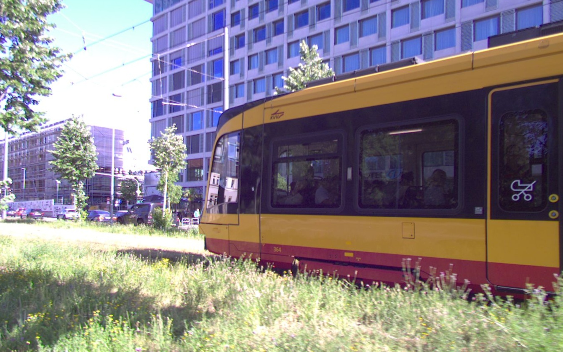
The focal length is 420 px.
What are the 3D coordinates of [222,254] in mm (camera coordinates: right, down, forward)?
(-1128, 1467, 7982)

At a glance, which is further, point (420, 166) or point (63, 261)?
point (63, 261)

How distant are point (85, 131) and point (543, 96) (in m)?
30.4

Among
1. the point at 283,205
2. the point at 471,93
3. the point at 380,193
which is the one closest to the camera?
the point at 471,93

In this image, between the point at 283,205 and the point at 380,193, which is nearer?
the point at 380,193

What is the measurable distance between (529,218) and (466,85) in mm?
1767

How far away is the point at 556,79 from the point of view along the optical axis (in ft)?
16.2

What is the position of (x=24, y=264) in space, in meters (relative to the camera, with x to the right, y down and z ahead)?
(-5.41, 1.81, 8.54)

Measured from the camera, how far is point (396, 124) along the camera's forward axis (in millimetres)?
6127

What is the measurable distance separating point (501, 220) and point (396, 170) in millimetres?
1457

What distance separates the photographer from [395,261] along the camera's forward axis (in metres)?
5.84

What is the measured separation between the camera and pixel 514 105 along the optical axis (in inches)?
199

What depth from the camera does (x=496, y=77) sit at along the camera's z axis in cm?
532

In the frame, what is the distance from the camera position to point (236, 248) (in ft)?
25.5

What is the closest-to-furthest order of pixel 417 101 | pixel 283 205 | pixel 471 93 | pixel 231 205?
pixel 471 93
pixel 417 101
pixel 283 205
pixel 231 205

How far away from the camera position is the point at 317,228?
6685 mm

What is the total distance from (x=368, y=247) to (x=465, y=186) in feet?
5.12

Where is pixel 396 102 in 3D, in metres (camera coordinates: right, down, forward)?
(1.59, -0.98, 5.98)

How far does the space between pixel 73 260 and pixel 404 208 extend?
6608mm

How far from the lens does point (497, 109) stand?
5201mm

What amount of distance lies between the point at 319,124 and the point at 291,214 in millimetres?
1505

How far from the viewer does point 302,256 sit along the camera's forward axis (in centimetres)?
683

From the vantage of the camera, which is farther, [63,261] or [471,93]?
[63,261]
